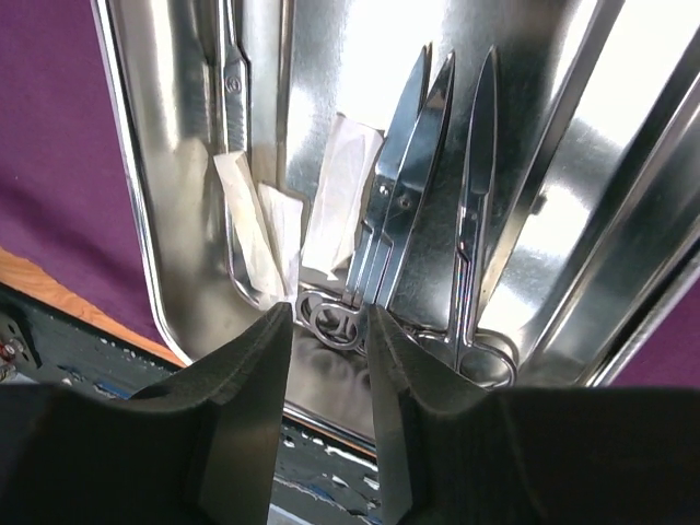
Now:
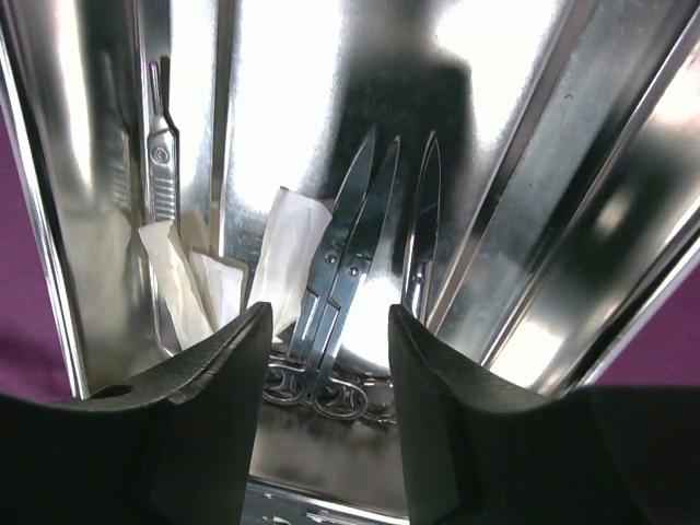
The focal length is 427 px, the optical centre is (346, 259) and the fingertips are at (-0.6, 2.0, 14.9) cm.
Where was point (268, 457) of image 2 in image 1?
[327, 404]
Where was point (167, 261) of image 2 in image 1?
[239, 193]
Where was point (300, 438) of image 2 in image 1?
[354, 389]
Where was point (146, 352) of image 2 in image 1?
[219, 284]
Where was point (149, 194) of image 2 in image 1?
[224, 123]
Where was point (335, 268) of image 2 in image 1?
[388, 200]
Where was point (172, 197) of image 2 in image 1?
[243, 127]
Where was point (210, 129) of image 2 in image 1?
[277, 56]
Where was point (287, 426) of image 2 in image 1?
[343, 374]
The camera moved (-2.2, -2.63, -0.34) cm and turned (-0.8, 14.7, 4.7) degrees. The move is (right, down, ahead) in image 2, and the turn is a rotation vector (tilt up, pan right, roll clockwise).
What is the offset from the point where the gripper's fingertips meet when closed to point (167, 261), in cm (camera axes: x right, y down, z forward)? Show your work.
In image 1: (239, 193)
Lens distortion: small
With the camera's turn undone = (239, 193) rotated by (0.8, -14.7, -4.7) degrees = (105, 194)
Parallax in y = 194 - 261 = -67 px
Pixels from centre = 194 - 259 = -65 px
Depth = (focal length * move down - pixels from centre * move ahead) / parallax = (427 * (-2.63) - (-65) * (-0.34)) / (-67) = (-1123.01 - 22.1) / (-67) = -1145.11 / (-67) = 17.1 cm
Right of the camera = (x - centre x) * depth / focal length = (167 - 346) * 17.1 / 427 = -7.2 cm
Down from the camera = (y - centre y) * depth / focal length = (261 - 259) * 17.1 / 427 = 0.1 cm
From the fingertips = (right, down, depth) - fingertips = (-7.2, 0.1, 17.1) - (-0.6, 2.0, 14.9) = (-6.6, -1.9, 2.2) cm
If I closed now, would that point be between the fingertips? no
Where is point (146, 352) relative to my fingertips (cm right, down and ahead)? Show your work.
In image 1: (219, 284)
Lens distortion: small
With the camera's turn undone = (219, 284) rotated by (0.8, -14.7, -4.7) degrees = (90, 297)
Parallax in x = 90 - 146 = -56 px
Pixels from centre = 90 - 346 = -256 px
Depth = (focal length * move right - pixels from centre * move ahead) / parallax = (427 * (-2.2) - (-256) * (-0.34)) / (-56) = (-939.4 - 87.04) / (-56) = -1026.44 / (-56) = 18.3 cm
Right of the camera = (x - centre x) * depth / focal length = (146 - 346) * 18.3 / 427 = -8.6 cm
Down from the camera = (y - centre y) * depth / focal length = (352 - 259) * 18.3 / 427 = 4.0 cm
From the fingertips = (right, down, depth) - fingertips = (-8.6, 4.0, 18.3) - (-0.6, 2.0, 14.9) = (-8.0, 2.0, 3.4) cm
If I closed now, would that point be between the fingertips? no
